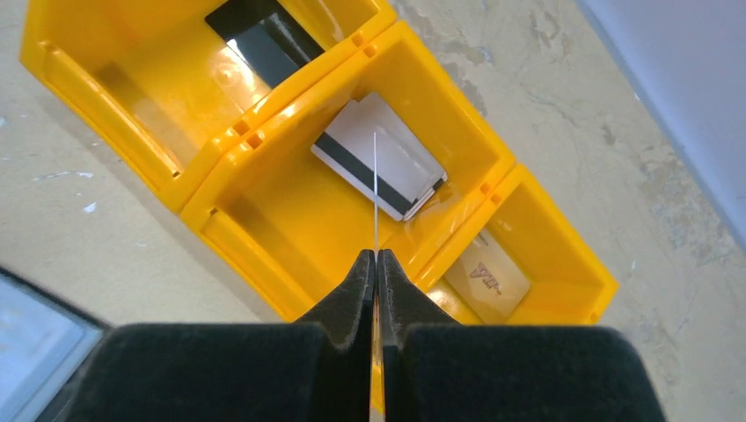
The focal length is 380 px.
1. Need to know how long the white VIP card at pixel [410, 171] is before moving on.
9.3 cm
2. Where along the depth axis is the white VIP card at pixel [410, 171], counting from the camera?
29.9 cm
